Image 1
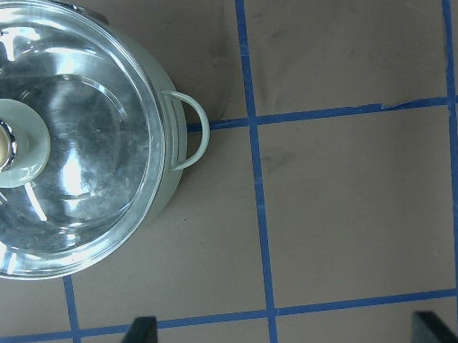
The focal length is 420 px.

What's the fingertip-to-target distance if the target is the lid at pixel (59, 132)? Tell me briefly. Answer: My estimate: 0.285 metres.
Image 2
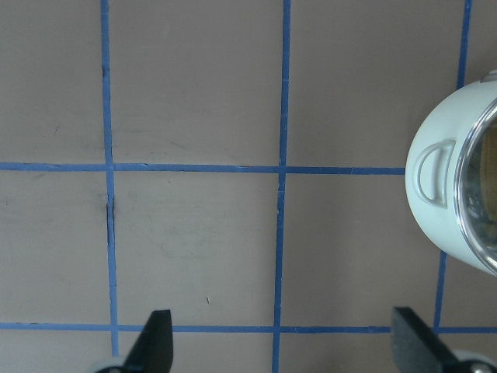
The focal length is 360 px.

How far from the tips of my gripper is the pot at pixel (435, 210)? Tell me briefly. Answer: About 0.332 metres straight-line.
